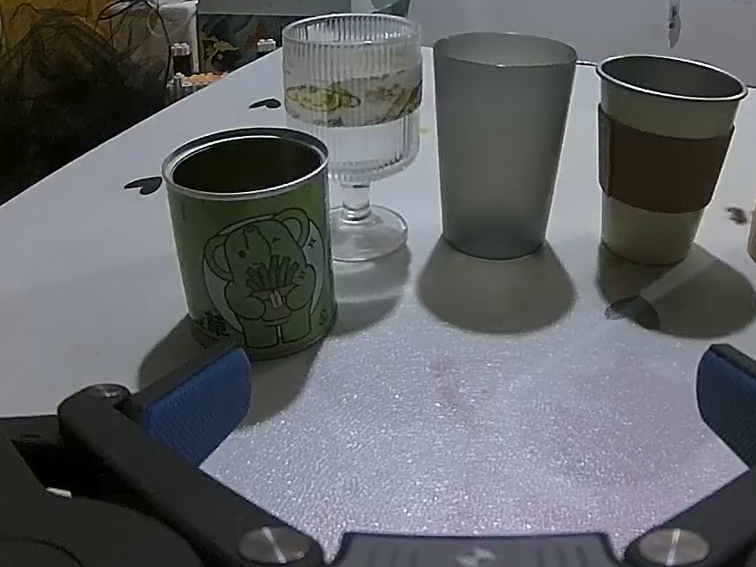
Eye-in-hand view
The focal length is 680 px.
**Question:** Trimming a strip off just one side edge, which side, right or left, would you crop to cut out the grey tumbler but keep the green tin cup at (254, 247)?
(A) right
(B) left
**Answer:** (A) right

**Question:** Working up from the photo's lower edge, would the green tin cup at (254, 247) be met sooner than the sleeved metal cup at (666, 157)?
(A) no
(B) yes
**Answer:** (B) yes

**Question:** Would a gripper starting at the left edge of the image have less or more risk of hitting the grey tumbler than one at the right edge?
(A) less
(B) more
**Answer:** (A) less

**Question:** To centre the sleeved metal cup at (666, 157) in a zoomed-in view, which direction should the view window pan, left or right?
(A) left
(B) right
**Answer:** (B) right

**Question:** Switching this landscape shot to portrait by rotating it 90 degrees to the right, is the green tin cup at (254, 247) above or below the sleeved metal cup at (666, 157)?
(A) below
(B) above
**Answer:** (B) above

